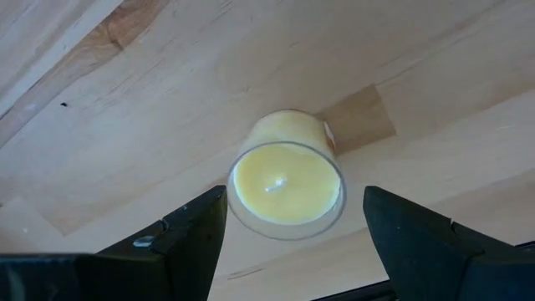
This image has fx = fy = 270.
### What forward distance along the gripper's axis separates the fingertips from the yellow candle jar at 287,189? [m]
0.013 metres

